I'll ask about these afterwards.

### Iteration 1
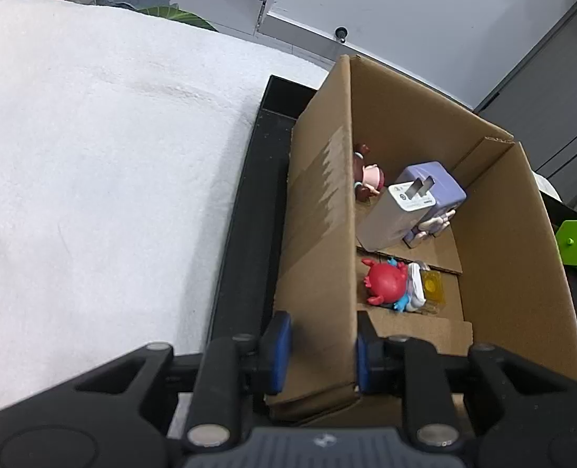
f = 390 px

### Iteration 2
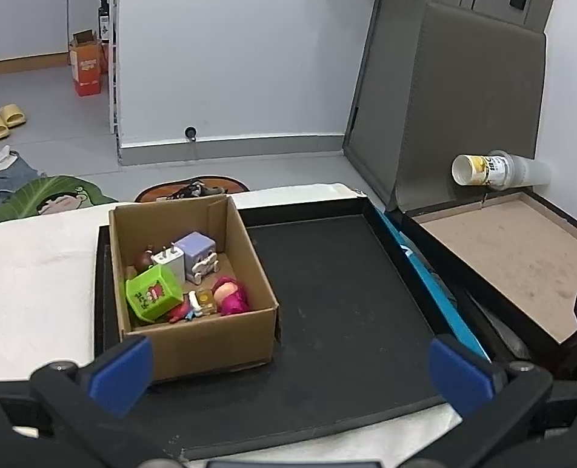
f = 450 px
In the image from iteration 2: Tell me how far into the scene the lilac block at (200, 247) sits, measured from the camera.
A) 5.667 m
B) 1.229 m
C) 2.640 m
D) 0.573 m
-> D) 0.573 m
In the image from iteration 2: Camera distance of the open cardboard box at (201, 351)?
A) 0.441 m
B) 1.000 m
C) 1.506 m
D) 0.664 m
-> A) 0.441 m
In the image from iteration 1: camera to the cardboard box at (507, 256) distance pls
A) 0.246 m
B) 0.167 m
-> A) 0.246 m
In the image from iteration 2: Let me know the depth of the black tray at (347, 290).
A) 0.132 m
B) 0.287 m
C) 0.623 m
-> C) 0.623 m
